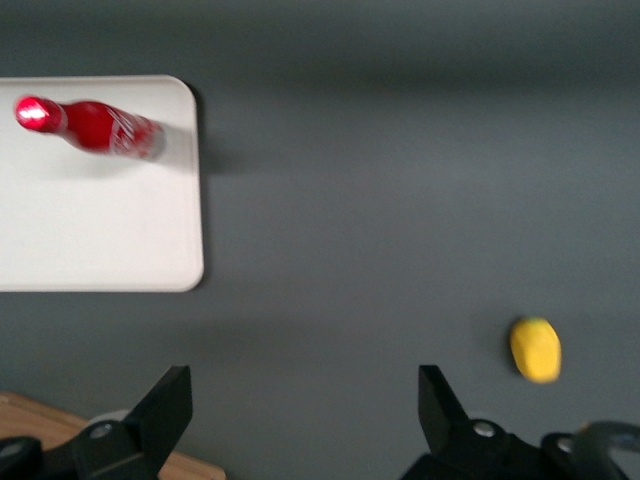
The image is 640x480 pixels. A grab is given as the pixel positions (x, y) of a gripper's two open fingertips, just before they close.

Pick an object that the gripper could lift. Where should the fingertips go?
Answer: [[30, 149], [89, 95]]

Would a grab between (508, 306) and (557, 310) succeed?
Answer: No

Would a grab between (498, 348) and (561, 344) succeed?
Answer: Yes

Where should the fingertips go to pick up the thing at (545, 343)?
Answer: [[507, 365], [552, 323]]

